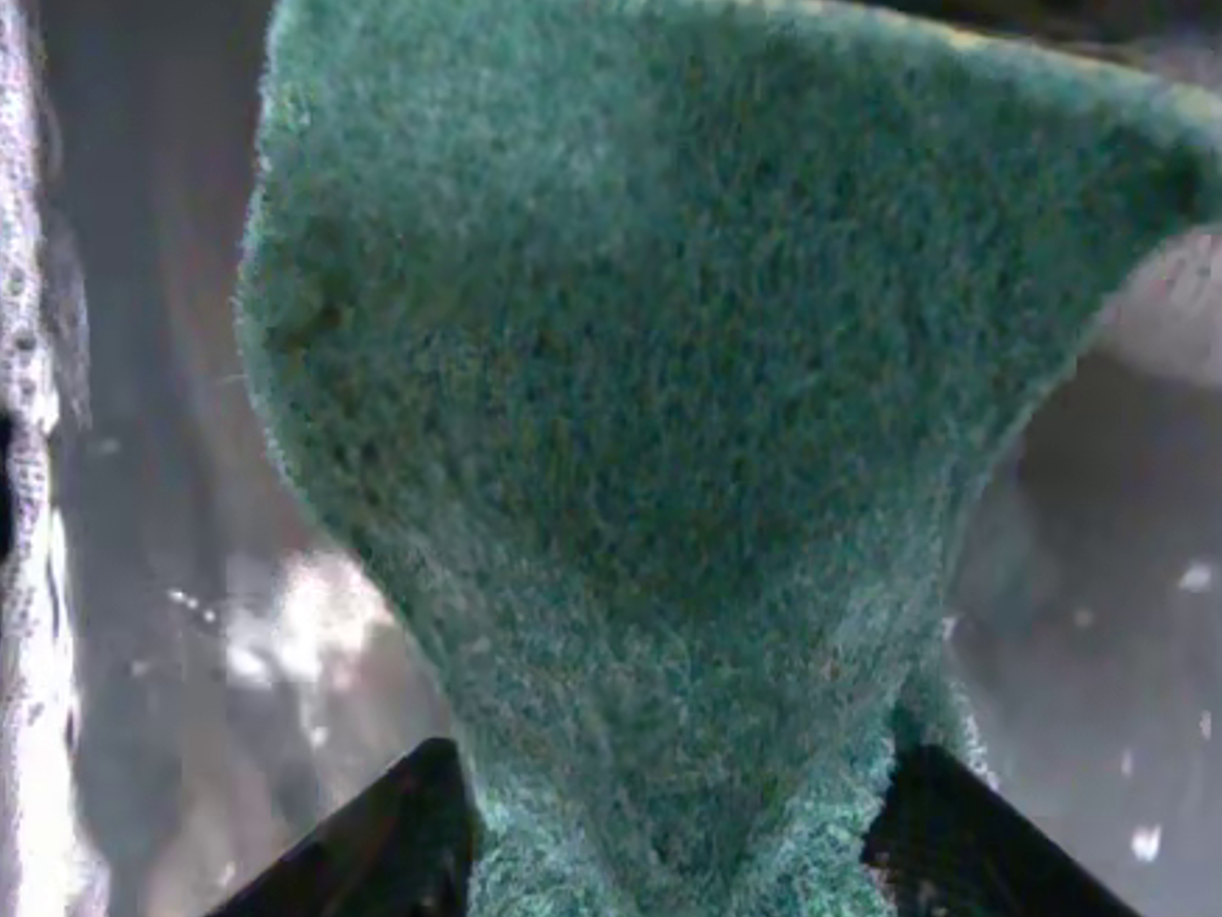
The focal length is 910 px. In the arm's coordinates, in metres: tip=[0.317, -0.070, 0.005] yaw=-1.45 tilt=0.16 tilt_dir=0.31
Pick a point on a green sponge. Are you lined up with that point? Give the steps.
Green sponge: pixel (675, 384)
Going straight down, the gripper lands at: (671, 792)
Error right in the image ≈ 0.000 m
Error up in the image ≈ 0.043 m
Image right, in the arm's axes = (cos(yaw), sin(yaw)) = (cos(-1.45), sin(-1.45)) = (0.121, -0.993)
Image up, in the arm's axes = (-sin(yaw), cos(yaw)) = (0.993, 0.121)
Move = error right * image right + error up * image up = 0.000 * (0.121, -0.993) + 0.043 * (0.993, 0.121) = (0.043, 0.005) m
Target = tip + move = (0.317, -0.070) + (0.043, 0.005) = (0.360, -0.065) m
Distance to move = sqrt(0.043^2 + 0.005^2) = 0.043 m
Lined up (within 0.02 m)? 0.043 >= 0.02, so no
